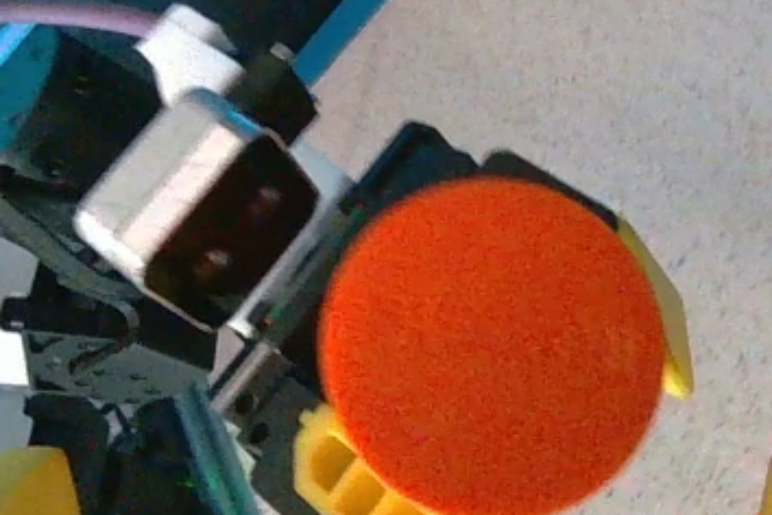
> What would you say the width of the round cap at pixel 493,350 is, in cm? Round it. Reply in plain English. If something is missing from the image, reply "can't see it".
Roughly 5 cm.
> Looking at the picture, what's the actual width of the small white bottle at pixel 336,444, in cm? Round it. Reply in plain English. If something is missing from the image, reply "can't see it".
can't see it
